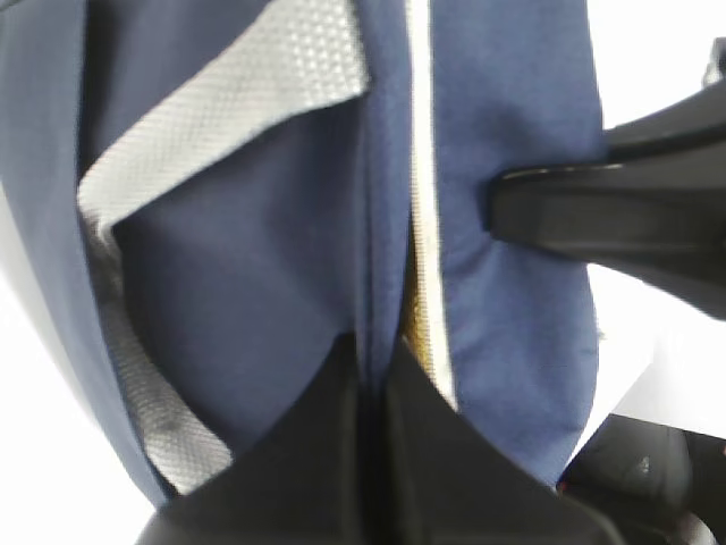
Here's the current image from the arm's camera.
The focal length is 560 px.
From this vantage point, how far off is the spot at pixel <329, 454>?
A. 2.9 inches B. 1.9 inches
A. 2.9 inches
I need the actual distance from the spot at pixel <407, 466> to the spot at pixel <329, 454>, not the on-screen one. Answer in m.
0.010 meters
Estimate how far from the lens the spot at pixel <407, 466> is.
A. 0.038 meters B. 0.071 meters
B. 0.071 meters
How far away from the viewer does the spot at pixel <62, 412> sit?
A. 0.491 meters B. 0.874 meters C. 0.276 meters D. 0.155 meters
C. 0.276 meters
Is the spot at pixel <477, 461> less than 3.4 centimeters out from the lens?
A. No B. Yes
A. No
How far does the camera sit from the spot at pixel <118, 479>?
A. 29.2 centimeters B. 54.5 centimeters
A. 29.2 centimeters
